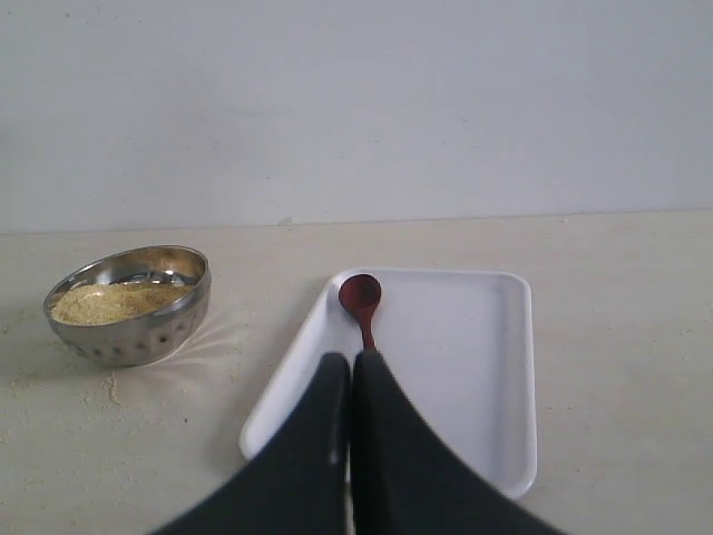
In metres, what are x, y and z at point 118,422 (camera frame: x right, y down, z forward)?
(-0.182, 0.138, 0.428)

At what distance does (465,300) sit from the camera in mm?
525

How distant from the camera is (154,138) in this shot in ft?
2.320

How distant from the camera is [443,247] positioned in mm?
627

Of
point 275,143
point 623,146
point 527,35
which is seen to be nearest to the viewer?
point 527,35

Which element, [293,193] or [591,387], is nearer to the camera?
[591,387]

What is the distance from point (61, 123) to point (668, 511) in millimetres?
754

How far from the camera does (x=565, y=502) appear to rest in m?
0.326

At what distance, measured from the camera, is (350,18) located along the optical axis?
1.942ft

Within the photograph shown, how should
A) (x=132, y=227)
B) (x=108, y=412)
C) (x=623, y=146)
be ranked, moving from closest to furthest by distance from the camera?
1. (x=108, y=412)
2. (x=623, y=146)
3. (x=132, y=227)

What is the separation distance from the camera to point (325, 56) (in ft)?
2.023

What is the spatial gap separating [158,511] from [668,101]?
601 mm

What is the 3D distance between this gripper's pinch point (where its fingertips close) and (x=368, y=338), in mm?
364

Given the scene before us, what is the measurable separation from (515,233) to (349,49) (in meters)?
0.282

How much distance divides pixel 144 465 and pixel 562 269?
16.43 inches

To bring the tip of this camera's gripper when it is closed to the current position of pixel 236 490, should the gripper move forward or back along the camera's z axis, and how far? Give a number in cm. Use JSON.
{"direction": "back", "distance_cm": 5.2}

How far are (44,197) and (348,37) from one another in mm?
496

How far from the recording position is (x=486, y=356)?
17.67 inches

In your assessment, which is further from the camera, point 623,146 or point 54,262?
point 54,262

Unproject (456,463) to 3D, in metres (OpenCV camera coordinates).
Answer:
(0.014, 0.030, 0.076)

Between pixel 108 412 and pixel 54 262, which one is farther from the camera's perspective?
pixel 54 262

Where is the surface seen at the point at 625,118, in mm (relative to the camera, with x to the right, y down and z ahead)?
(293, -135, 598)

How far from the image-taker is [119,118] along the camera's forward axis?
700 millimetres

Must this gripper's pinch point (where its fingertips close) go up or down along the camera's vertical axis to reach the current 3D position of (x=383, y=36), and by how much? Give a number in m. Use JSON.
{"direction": "up", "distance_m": 0.256}

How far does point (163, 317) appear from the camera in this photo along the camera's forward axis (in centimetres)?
44.6

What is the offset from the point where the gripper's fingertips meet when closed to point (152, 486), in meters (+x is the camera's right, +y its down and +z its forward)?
(-0.134, 0.130, 0.250)

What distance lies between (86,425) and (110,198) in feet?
1.356
